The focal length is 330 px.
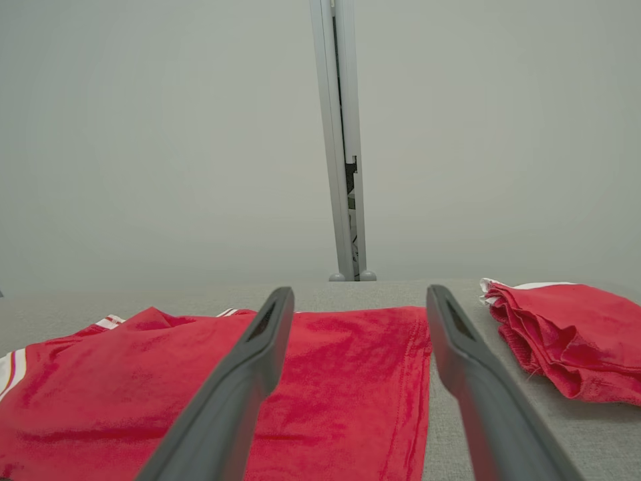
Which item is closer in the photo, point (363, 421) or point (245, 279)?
point (363, 421)

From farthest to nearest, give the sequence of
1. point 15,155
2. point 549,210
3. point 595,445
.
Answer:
point 15,155 → point 549,210 → point 595,445

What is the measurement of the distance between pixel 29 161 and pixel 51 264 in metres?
0.267

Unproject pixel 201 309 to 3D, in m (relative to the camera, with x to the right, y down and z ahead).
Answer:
(-0.149, 0.088, 0.434)

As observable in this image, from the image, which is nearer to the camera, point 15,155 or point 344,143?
point 344,143

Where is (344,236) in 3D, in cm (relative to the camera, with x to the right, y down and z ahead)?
(5.3, -0.8, 74.4)

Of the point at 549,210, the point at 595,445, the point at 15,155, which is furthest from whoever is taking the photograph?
the point at 15,155

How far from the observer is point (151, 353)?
0.262 m

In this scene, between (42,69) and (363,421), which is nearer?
(363,421)

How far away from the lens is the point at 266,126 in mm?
676

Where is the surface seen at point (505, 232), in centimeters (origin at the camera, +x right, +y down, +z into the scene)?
(39.3, -1.7, 67.4)

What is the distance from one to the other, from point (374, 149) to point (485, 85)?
235 mm

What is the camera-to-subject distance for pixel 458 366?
7.7 cm

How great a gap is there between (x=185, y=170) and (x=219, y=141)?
0.103 metres

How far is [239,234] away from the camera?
2.546ft

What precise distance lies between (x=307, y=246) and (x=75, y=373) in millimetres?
519

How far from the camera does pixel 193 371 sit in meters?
0.251

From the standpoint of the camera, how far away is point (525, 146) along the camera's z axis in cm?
60.5

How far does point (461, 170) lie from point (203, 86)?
538 mm

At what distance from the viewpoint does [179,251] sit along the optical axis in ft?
2.690

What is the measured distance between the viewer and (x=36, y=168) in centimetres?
79.6

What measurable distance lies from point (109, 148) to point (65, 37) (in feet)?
0.725

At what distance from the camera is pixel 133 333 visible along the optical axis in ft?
0.898
